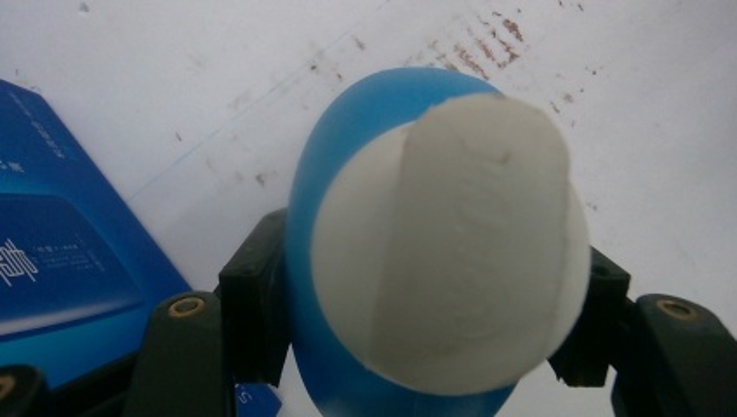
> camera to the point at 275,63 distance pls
23.3 centimetres
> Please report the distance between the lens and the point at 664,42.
23.1 centimetres
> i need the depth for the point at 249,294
7.1 centimetres
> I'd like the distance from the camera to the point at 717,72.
23.1 centimetres
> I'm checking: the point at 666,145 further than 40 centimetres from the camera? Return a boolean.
False
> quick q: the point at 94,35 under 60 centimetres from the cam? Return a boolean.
True
